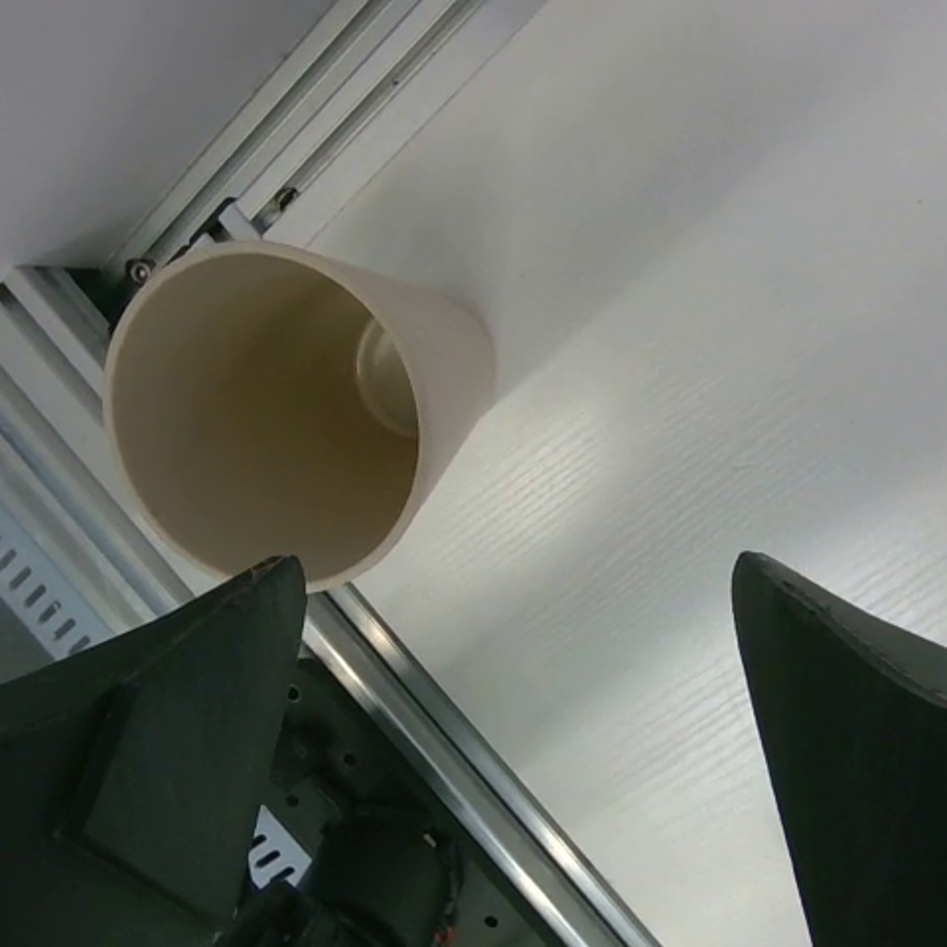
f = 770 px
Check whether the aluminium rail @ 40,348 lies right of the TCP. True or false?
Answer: false
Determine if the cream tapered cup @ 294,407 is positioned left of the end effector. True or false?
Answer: true
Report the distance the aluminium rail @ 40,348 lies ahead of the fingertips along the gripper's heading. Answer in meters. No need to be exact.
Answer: 0.18 m in the pointing direction.
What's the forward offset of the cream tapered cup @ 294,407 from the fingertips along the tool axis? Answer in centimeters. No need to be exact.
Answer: About 11 cm along the axis.
